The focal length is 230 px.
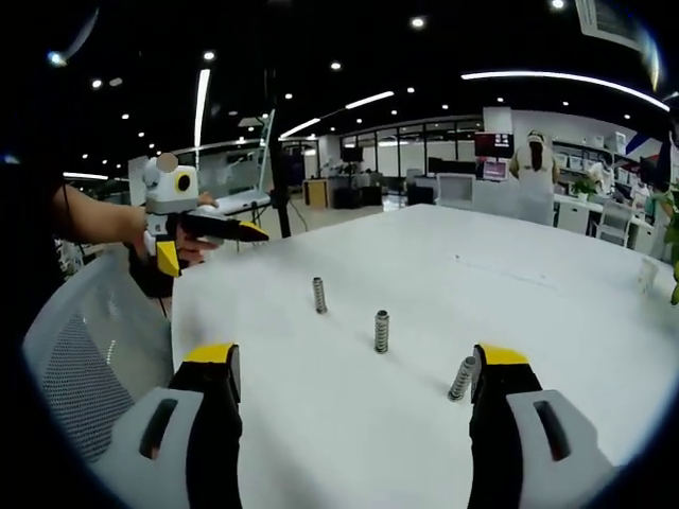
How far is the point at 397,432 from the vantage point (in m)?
0.149

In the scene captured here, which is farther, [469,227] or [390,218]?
[390,218]

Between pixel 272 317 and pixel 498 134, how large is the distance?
4.284 metres

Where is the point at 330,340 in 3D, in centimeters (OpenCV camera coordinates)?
(-2.3, 11.8, 27.9)

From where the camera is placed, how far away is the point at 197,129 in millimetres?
4158

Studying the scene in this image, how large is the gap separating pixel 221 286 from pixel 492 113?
5763 mm

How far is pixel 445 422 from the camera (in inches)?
5.84

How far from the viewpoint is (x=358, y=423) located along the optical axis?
0.533 ft

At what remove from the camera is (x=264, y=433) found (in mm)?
148

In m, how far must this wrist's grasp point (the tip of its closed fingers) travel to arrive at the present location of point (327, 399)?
0.114

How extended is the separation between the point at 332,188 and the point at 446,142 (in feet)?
10.827

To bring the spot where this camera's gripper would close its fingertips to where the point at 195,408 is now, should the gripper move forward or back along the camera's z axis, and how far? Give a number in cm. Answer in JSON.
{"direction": "back", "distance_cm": 7.8}

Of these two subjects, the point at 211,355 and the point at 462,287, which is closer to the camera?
the point at 211,355

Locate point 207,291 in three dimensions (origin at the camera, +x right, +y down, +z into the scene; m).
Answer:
(-0.305, 0.087, 0.415)

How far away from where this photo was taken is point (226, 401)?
6.1 cm

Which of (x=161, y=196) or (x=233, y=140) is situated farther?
(x=233, y=140)

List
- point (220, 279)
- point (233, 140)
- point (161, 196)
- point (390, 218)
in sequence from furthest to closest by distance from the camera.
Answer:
1. point (233, 140)
2. point (390, 218)
3. point (220, 279)
4. point (161, 196)

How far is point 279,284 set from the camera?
1.431 ft

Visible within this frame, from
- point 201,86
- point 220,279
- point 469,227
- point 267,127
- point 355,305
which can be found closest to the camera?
point 355,305

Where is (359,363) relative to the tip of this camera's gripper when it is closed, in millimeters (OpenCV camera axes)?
(9, 68, 113)

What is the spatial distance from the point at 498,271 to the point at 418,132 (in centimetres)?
619.6

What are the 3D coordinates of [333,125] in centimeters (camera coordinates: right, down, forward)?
(-41.5, -358.0, 571.5)

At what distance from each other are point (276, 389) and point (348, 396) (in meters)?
0.079

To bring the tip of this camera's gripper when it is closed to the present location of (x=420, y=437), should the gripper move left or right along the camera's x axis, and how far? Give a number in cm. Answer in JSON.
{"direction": "right", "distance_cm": 5.9}

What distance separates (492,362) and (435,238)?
611mm

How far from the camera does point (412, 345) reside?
0.258 meters

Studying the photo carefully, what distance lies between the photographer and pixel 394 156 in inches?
229.79
